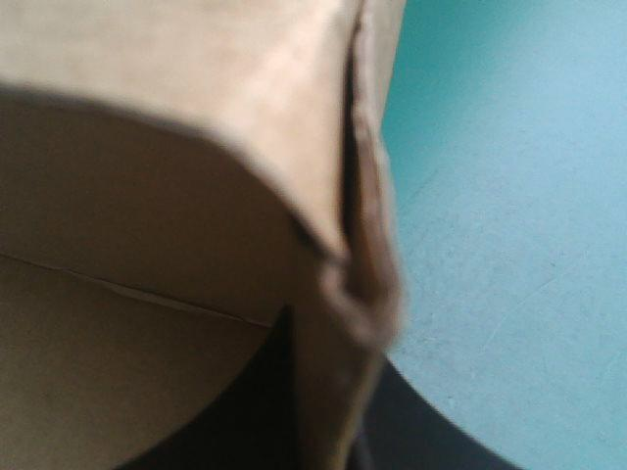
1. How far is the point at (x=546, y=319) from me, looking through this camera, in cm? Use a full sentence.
Looking through the camera, the point at (x=546, y=319) is about 23.8 cm away.
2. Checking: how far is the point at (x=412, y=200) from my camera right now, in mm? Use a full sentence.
Along the camera's viewing axis, the point at (x=412, y=200) is 278 mm out.
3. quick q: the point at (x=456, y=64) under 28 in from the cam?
yes
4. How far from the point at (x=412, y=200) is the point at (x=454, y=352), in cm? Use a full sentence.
Taking depth into account, the point at (x=454, y=352) and the point at (x=412, y=200) are 8.9 cm apart.
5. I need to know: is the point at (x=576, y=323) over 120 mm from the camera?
yes
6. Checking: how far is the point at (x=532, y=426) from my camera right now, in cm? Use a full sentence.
Seen from the camera, the point at (x=532, y=426) lies at a depth of 21.0 cm.
